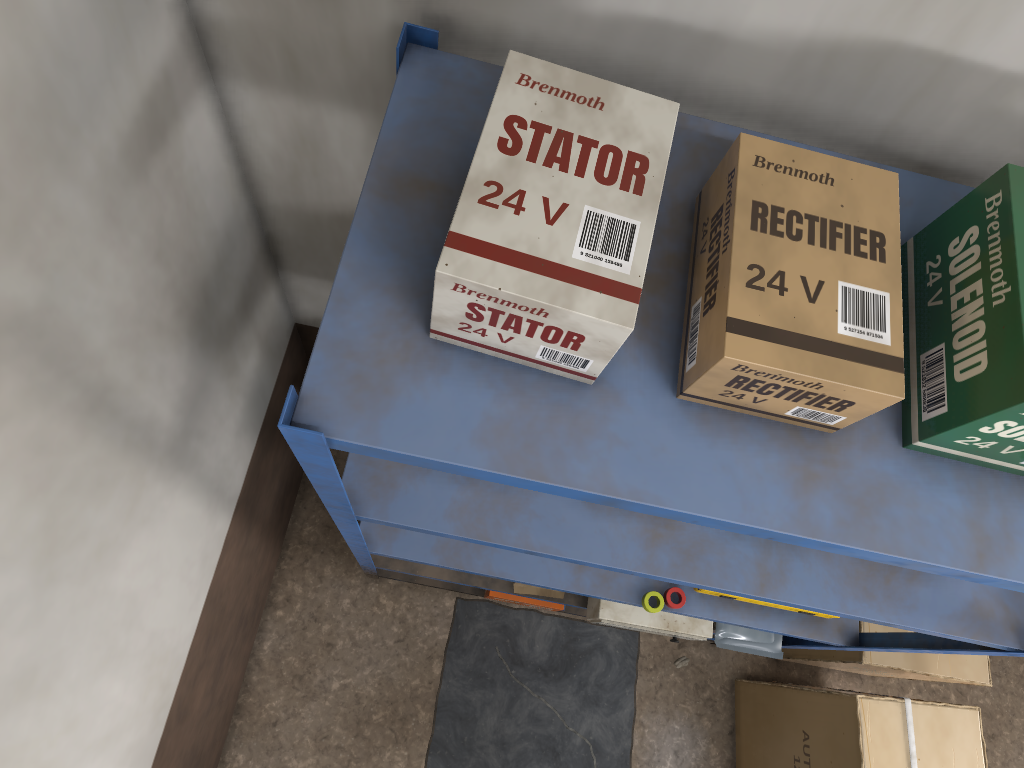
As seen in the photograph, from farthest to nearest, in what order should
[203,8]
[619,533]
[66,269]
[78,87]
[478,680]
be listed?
[478,680], [619,533], [203,8], [66,269], [78,87]

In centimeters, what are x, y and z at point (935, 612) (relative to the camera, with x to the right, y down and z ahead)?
(61.9, 33.4, 101.3)

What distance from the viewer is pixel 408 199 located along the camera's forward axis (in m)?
0.652

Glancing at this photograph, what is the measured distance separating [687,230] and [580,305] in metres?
0.241

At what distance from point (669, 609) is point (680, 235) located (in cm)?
93.7

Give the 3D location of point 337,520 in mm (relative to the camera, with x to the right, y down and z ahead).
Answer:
(-247, 193, 979)

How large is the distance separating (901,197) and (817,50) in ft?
0.607

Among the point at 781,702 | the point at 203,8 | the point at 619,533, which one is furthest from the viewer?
the point at 781,702

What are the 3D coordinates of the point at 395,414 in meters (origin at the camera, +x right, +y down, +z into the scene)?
(-0.098, 0.026, 0.580)

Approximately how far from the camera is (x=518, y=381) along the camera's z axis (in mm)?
606

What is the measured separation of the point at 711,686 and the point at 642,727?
0.777 ft

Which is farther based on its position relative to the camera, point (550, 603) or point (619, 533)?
point (550, 603)

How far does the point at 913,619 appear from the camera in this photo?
1.004m

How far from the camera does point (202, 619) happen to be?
1.336m

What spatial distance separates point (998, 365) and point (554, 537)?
578 millimetres

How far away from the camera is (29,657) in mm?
736

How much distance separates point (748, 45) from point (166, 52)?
609 millimetres

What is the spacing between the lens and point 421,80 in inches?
27.60

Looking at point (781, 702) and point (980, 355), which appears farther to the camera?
point (781, 702)

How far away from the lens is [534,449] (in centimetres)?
58.7

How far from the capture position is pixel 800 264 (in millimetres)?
571

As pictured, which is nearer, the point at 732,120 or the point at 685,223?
the point at 685,223

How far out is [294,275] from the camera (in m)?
1.331
